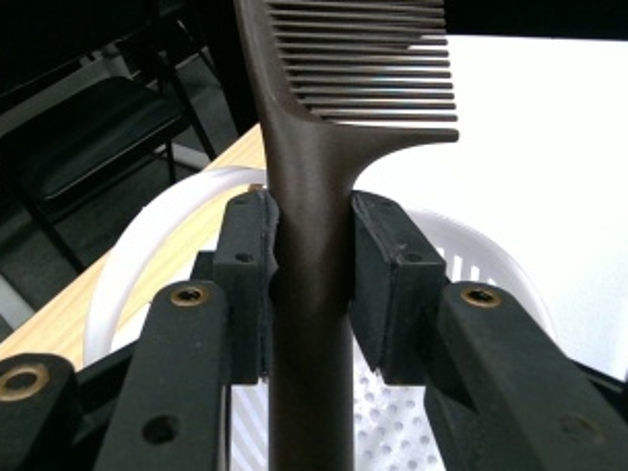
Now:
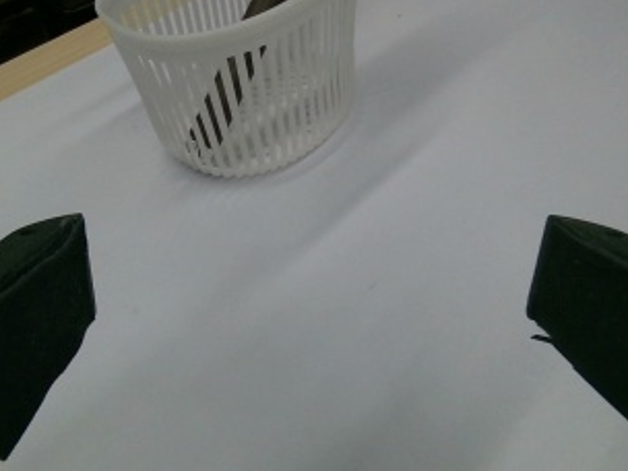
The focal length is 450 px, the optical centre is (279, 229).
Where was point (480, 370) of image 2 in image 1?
out of view
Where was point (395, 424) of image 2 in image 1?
out of view
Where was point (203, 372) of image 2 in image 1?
out of view
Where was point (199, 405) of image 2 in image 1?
out of view
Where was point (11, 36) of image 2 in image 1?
out of view
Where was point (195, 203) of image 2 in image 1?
out of view
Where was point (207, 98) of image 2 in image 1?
out of view
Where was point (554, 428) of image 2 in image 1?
out of view
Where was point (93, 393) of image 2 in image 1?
out of view
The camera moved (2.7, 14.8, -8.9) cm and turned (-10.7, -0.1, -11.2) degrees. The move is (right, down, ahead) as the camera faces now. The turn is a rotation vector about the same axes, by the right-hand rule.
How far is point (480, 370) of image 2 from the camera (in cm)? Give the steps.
Same point in image 1: out of view, so can't triangulate
Depth by eye ≈ 17.8 cm
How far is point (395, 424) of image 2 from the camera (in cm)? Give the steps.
Same point in image 1: out of view, so can't triangulate
Depth by eye ≈ 16.9 cm
